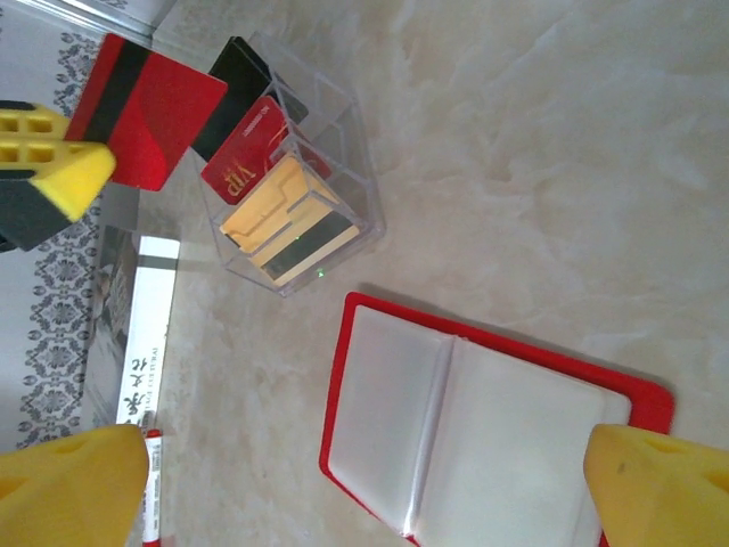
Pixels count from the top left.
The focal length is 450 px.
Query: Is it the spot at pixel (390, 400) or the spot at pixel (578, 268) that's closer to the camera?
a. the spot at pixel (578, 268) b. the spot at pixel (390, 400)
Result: a
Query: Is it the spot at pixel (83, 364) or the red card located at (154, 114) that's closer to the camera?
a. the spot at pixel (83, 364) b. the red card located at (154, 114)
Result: b
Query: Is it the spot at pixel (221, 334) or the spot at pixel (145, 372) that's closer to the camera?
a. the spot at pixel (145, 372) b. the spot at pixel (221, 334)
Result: b
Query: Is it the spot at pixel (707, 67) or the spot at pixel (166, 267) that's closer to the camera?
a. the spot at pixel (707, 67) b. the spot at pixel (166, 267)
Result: a
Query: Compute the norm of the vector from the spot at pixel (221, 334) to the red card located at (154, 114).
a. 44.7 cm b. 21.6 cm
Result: b
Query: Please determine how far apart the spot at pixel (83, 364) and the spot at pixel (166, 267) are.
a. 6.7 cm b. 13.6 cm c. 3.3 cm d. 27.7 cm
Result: d
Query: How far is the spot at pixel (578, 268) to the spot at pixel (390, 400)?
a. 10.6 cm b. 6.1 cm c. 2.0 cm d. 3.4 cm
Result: a
